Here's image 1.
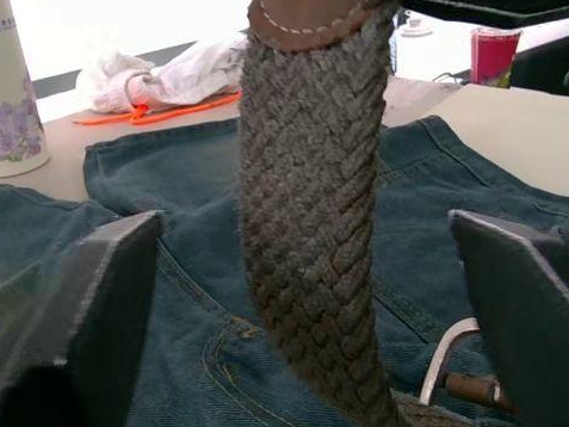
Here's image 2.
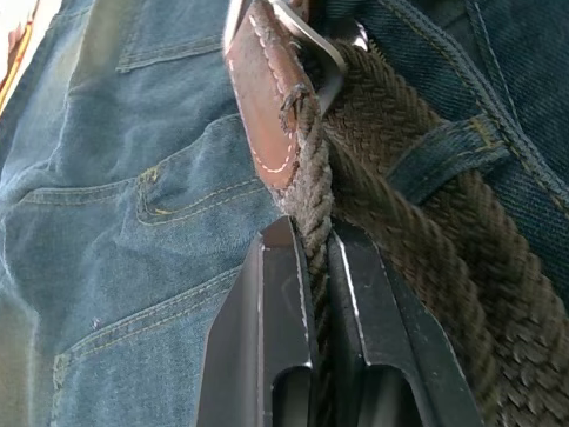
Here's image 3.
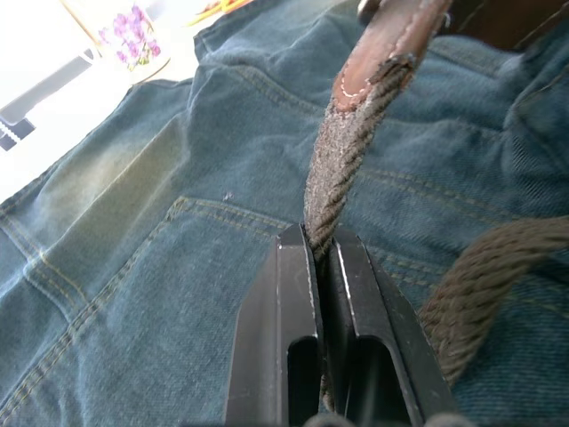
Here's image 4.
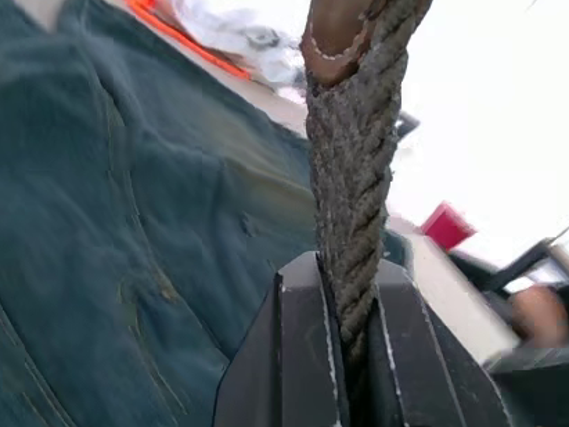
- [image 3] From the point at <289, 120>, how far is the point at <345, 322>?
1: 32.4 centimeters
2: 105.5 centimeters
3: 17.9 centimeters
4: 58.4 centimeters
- 3
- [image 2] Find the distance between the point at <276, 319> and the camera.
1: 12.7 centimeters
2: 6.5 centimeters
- 2
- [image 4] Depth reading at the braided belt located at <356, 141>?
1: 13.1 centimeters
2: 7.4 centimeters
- 2
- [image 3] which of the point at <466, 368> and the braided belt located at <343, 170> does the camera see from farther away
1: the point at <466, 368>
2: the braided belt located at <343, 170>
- 1
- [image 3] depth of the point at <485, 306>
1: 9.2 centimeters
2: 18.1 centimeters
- 1
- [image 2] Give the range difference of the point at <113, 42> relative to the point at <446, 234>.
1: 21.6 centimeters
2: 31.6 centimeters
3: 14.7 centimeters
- 1
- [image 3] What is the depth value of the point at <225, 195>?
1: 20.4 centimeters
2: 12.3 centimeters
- 1
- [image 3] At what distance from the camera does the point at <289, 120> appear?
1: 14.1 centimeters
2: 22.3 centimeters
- 2
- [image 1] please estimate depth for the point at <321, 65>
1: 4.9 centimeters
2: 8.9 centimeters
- 2
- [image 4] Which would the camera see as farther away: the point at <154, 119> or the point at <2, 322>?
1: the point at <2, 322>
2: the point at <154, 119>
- 2
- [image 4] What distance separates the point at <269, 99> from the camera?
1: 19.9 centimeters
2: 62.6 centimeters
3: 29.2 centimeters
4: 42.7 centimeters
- 2
